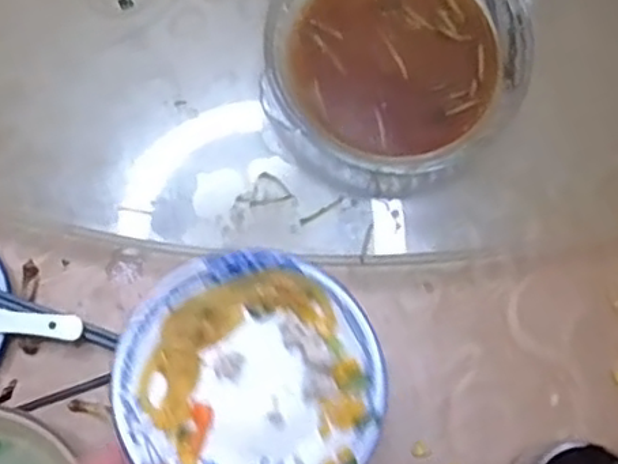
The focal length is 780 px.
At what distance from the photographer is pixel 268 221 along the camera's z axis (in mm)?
579

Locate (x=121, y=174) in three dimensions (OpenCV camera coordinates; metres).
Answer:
(-0.147, -0.045, 0.612)

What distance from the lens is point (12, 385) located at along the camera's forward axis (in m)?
0.576

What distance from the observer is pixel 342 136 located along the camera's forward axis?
591 millimetres

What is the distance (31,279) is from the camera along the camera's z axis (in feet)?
1.954

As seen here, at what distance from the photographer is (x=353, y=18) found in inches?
23.60

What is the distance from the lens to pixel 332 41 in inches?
23.54

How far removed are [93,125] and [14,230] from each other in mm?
102

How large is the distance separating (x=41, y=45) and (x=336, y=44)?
233 millimetres

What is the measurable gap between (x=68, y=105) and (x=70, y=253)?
117 mm

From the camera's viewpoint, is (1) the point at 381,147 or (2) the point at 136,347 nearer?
(2) the point at 136,347

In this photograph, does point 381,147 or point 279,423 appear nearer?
point 279,423

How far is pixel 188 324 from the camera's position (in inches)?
18.17

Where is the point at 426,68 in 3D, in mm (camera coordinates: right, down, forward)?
(88, -122, 594)

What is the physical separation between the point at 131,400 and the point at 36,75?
0.299 m

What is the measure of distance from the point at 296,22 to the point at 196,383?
0.288 meters

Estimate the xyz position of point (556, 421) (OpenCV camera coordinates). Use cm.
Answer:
(18.7, 14.4, 59.7)

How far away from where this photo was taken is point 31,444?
1.748 ft

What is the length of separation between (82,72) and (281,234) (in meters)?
0.208

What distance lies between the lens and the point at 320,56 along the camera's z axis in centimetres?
59.6
